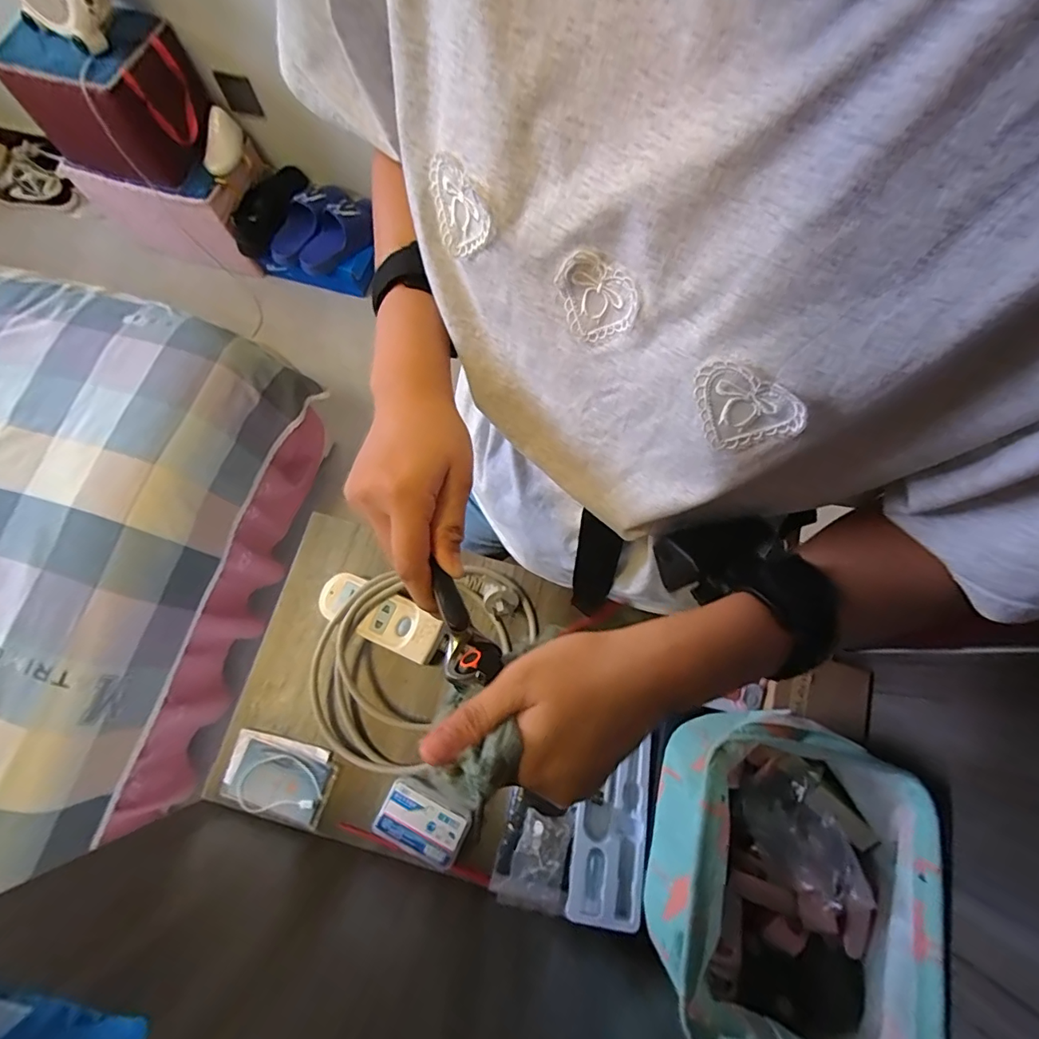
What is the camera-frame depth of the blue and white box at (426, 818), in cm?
46.1
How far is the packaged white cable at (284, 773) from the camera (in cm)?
47.7
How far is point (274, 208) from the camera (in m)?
1.23
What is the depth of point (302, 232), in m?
1.24
